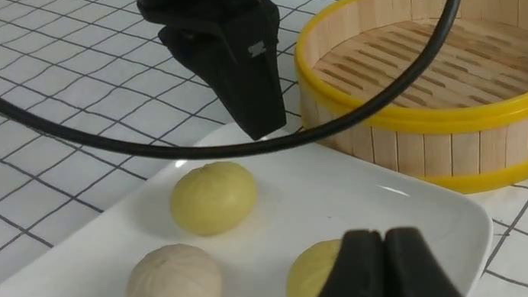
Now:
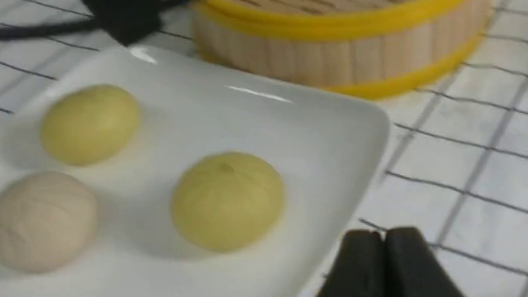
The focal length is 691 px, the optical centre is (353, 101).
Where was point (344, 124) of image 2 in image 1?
[446, 216]
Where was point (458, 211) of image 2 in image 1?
out of view
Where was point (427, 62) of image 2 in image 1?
[525, 159]
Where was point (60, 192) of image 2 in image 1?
[195, 269]
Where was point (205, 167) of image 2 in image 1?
[323, 256]
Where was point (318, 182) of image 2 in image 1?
hidden
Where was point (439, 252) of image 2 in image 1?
out of view
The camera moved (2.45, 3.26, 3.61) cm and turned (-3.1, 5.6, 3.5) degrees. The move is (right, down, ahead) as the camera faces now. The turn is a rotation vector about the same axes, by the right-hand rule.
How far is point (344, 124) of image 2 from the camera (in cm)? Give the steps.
In image 1: (446, 216)
Lens distortion: small
Corrected for the turn = (446, 216) rotated by (3.1, -5.6, -3.5) degrees = (383, 173)
Parallax in y = 173 - 124 = 49 px
Pixels from centre = 173 - 101 = 72 px
Depth = (focal length * move down - pixels from centre * move ahead) / parallax = (691 * 3.26 - 72 * 3.61) / 49 = (2252.66 - 259.92) / 49 = 1992.74 / 49 = 40.7 cm
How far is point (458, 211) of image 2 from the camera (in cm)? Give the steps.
In image 1: out of view, so can't triangulate
Depth: about 36.6 cm
